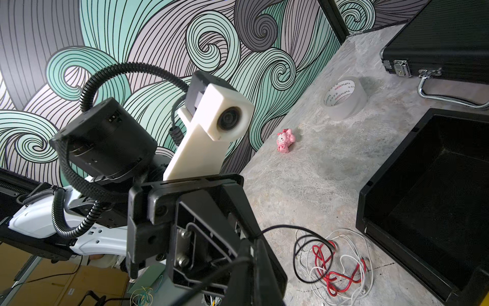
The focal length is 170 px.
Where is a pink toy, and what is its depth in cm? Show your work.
Position in the image: (286, 139)
Edge pixels: (286, 129), (286, 152)
Span in the image = 152 - 129 = 23 px
Actual span ≈ 6.8 cm
Distance from the camera = focal length × actual span / span in the image = 170 × 6.8 / 23 = 50.3 cm
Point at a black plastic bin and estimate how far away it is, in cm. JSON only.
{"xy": [423, 213], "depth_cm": 23.8}
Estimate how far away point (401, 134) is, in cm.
31.6
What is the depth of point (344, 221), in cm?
30.7
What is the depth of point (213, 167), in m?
0.151
